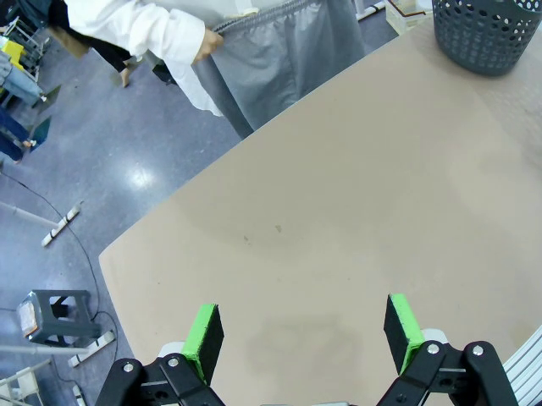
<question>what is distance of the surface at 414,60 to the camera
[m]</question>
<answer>0.519 meters</answer>
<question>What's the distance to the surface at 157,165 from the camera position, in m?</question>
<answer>1.754 meters</answer>
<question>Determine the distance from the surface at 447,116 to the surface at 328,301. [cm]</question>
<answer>38.3 centimeters</answer>
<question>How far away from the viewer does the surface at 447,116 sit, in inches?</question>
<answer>18.4 inches</answer>
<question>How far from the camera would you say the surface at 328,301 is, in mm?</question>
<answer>443 millimeters</answer>
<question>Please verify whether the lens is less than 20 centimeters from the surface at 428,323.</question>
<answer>No</answer>
